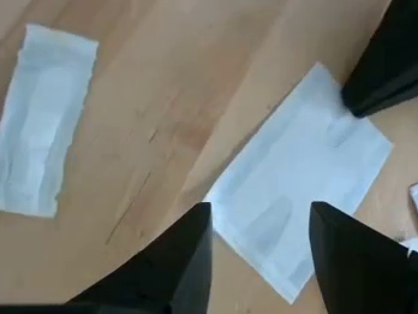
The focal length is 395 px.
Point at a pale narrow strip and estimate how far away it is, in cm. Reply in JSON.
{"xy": [37, 123], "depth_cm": 12.1}
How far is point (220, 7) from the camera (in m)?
0.157
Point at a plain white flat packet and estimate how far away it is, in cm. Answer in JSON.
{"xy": [301, 177], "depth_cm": 16.0}
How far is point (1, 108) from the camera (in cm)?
11.8
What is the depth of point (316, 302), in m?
0.154
